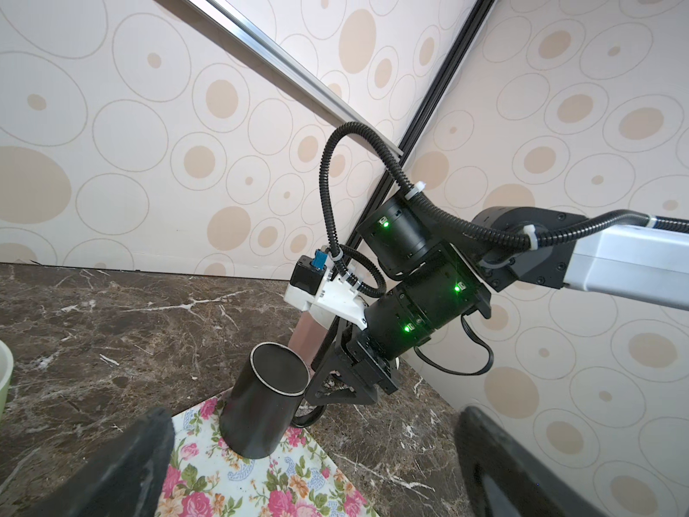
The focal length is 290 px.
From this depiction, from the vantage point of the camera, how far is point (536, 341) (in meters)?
0.680

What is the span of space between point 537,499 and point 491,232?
214 mm

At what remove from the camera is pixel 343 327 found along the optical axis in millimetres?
306

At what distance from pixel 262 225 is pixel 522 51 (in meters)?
0.742

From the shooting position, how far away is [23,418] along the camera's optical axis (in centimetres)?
23.7

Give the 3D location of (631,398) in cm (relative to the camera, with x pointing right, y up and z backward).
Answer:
(52.6, -24.1, -59.4)

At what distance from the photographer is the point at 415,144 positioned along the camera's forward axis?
88.2 centimetres

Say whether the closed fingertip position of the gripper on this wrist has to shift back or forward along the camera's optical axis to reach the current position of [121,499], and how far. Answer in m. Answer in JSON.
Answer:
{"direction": "back", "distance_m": 0.028}

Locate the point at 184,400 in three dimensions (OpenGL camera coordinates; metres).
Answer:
(-0.201, -0.167, -0.342)

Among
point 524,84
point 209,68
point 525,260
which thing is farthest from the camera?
point 524,84

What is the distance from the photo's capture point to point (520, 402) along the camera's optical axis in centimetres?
68.7

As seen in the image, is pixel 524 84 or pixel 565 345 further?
pixel 524 84

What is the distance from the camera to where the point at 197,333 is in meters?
0.447

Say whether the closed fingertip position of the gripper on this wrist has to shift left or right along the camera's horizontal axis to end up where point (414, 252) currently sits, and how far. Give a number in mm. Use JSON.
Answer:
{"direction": "right", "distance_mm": 75}

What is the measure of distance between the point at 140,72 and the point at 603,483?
41.14 inches

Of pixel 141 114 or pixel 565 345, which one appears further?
pixel 565 345

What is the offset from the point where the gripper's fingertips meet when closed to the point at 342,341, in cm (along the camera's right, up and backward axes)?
(0.8, -2.7, -19.9)

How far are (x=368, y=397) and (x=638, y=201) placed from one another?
66.4cm

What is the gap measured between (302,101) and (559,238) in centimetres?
52.5

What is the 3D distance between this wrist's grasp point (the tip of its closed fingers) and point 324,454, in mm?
338

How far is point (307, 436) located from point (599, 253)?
36.3cm

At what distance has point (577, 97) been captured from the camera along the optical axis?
0.679m

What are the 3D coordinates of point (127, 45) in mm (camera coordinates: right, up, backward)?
(-302, 277, -371)

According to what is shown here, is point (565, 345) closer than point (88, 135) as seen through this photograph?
No

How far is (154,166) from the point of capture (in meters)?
0.466

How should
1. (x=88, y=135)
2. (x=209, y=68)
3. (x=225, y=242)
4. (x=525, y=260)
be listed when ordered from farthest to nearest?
(x=225, y=242), (x=209, y=68), (x=88, y=135), (x=525, y=260)

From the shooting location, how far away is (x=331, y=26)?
1.847ft
